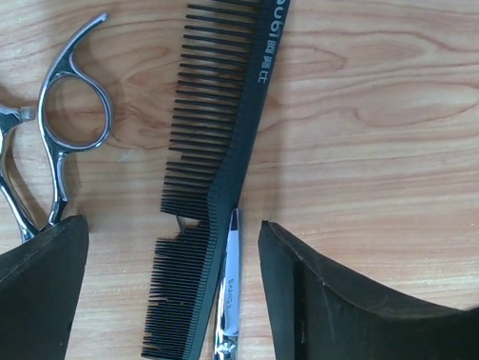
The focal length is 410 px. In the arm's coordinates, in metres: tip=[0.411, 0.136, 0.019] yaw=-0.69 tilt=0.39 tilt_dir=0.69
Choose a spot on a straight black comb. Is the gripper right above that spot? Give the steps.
Straight black comb: pixel (229, 142)
Where the gripper would land: (171, 221)
Offset right in the image ≈ 0.020 m
Offset up in the image ≈ 0.032 m
Image right, in the arm's axes = (cos(yaw), sin(yaw)) = (cos(-0.69), sin(-0.69)) = (0.771, -0.637)
Image up, in the arm's axes = (-sin(yaw), cos(yaw)) = (0.637, 0.771)
Move = offset right * image right + offset up * image up = 0.020 * (0.771, -0.637) + 0.032 * (0.637, 0.771) = (0.036, 0.012) m
Target = tip + move = (0.411, 0.136) + (0.036, 0.012) = (0.447, 0.148) m
Length of the move = sqrt(0.036^2 + 0.012^2) = 0.038 m
Lined up (within 0.02 m)? 0.038 >= 0.02, so no
